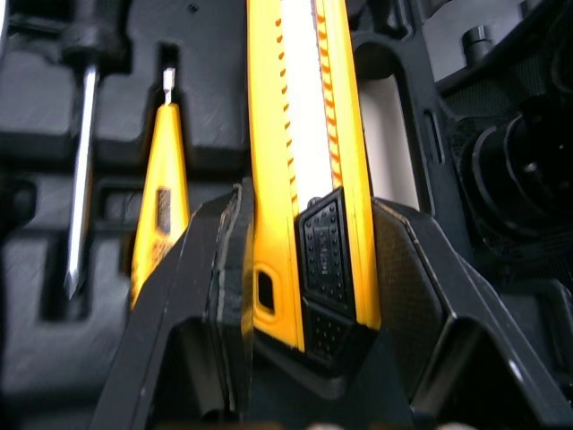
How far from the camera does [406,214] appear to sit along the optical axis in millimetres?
78

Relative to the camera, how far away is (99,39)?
120mm

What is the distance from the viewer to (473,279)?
63 mm

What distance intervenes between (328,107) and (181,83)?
0.189 feet

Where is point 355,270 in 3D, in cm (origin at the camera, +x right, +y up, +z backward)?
(1.7, -1.4, -8.5)

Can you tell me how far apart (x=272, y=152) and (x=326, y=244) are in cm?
2.9

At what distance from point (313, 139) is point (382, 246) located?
3.5cm

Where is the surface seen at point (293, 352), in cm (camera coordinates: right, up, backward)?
(0.2, -3.6, -8.9)

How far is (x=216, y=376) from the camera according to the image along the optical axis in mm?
62

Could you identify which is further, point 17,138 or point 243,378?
point 17,138

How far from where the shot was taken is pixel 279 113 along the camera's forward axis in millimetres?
99

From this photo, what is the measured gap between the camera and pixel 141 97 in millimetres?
118

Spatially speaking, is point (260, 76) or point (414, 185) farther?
point (414, 185)

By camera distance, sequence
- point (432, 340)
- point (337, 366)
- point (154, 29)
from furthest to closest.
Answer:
1. point (154, 29)
2. point (337, 366)
3. point (432, 340)

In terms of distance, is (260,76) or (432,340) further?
(260,76)

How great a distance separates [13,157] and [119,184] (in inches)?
1.20

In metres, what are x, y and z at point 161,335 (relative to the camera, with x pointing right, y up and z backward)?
(-0.020, -0.019, -0.055)

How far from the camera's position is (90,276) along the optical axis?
9.7cm

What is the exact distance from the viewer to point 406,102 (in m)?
0.156

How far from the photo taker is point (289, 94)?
100mm

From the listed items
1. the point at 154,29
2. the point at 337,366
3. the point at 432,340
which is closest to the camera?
the point at 432,340

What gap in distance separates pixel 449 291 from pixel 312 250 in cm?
3.6
